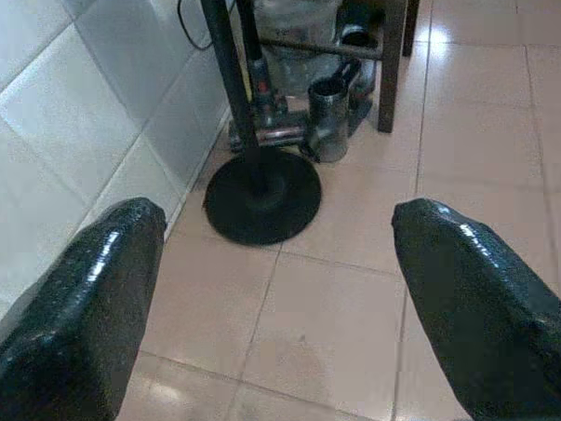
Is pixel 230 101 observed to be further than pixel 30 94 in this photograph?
Yes

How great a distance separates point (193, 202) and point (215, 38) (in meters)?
0.451

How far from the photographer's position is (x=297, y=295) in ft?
2.600

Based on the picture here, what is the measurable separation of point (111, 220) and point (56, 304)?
23mm

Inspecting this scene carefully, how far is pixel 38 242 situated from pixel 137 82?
0.337 m

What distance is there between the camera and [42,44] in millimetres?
519

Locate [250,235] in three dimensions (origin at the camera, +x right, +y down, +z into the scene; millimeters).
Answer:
(-67, 55, 856)

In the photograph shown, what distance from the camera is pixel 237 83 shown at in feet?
2.223

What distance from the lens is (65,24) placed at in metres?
0.546

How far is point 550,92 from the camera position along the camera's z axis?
97.2 centimetres

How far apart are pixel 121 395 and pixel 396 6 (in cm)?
81.7

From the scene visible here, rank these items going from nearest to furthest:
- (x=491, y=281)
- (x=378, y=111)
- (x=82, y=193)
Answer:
(x=491, y=281)
(x=82, y=193)
(x=378, y=111)

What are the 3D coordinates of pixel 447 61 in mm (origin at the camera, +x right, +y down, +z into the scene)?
(493, -437, 1104)

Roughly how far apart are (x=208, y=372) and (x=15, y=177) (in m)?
0.483

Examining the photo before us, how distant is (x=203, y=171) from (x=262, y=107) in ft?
0.756

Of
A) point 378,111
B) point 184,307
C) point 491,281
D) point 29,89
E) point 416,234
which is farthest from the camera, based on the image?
point 378,111

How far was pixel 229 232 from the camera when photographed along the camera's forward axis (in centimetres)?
86.8

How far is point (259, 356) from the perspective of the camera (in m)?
0.743

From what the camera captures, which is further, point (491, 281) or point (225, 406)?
point (225, 406)

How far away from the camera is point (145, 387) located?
744 millimetres

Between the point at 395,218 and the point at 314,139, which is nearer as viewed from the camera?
the point at 395,218

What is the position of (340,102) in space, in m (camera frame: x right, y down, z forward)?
(0.132, -0.237, 0.830)

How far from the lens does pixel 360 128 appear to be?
3.312 feet
